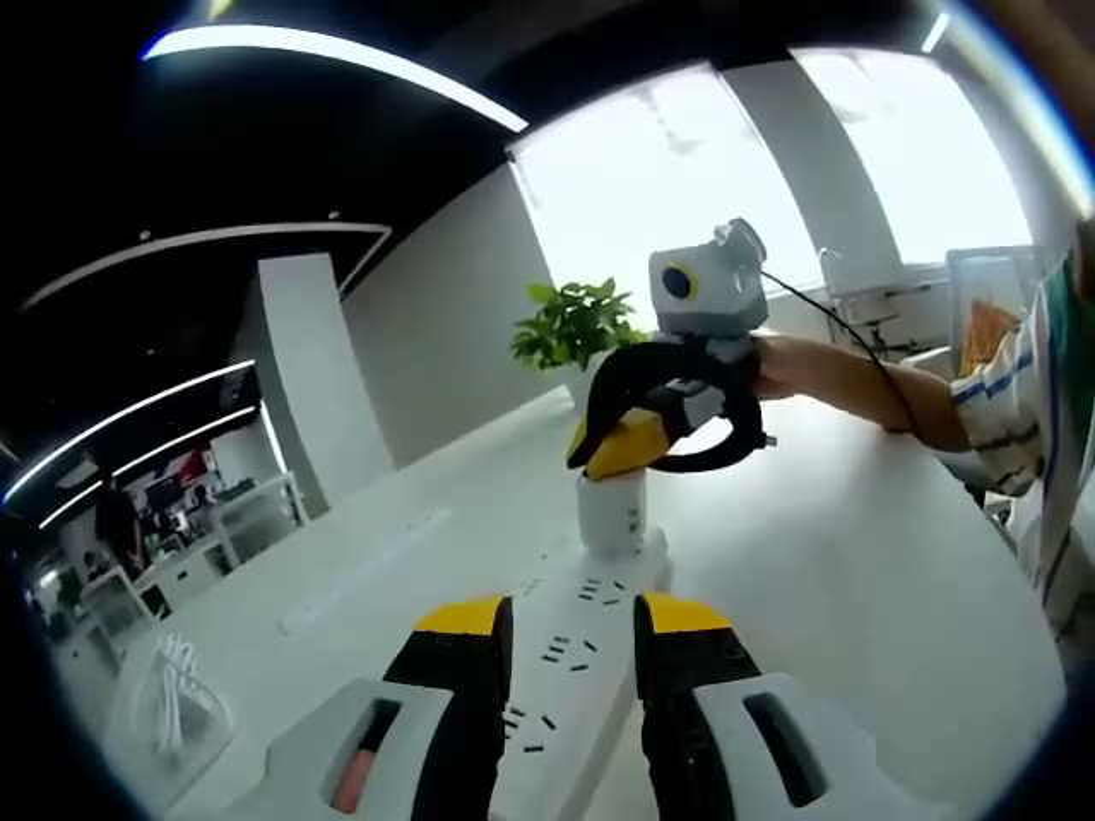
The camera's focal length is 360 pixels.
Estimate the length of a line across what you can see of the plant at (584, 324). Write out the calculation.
Actual size: about 31.0 cm
Edge pixels: (519, 331), (627, 321)
Apparent size = sqrt((627 - 519)^2 + (331 - 321)^2) = 108 px
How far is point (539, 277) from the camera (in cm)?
240.1
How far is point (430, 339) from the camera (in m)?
2.957
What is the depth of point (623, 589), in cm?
19.0
